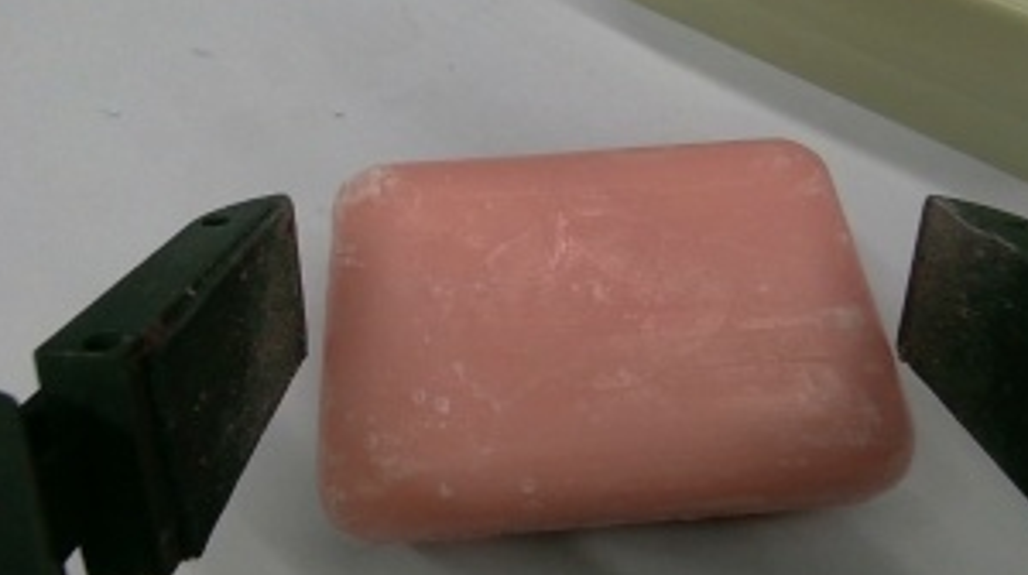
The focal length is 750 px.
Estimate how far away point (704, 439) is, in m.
0.093
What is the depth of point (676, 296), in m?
0.100
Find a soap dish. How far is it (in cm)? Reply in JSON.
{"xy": [992, 29], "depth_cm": 12.6}
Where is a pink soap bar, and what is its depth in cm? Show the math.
Location: (608, 361)
Edges: (323, 358), (874, 321)
Apparent span = sqrt((874 - 323)^2 + (358 - 321)^2) = 552 px
True span: about 7.1 cm
Depth = focal length * true span / apparent span = 750 * 7.1 / 552 = 9.6 cm
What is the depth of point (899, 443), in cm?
9.3
